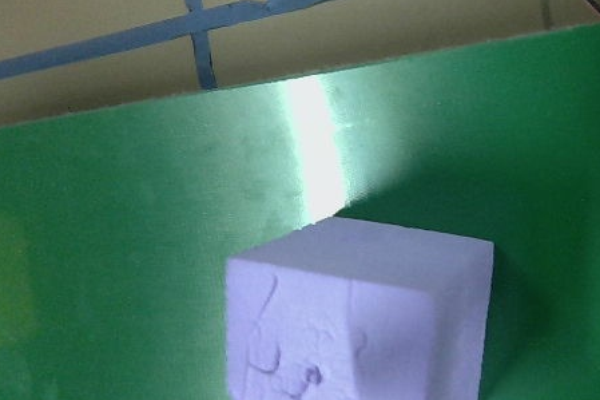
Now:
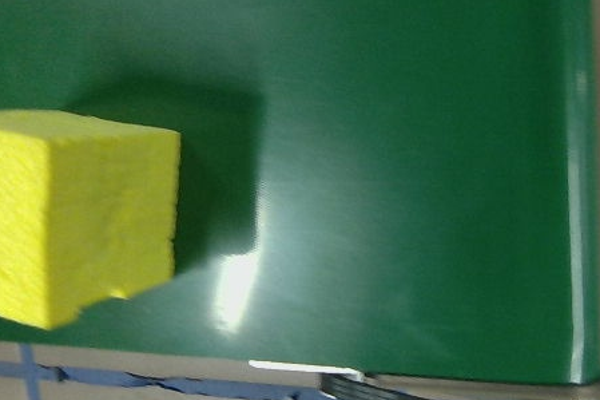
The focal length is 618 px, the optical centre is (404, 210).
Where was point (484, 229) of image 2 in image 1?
out of view
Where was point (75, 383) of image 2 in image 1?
out of view
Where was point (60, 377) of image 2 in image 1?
out of view
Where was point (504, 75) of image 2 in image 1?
out of view
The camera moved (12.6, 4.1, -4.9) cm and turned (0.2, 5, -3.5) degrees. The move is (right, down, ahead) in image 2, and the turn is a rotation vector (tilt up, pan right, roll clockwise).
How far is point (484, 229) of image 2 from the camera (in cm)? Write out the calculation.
In image 1: out of view, so can't triangulate
Estimated depth ≈ 20.8 cm
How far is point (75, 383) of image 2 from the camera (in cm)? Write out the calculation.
In image 1: out of view, so can't triangulate
Estimated depth ≈ 37.7 cm
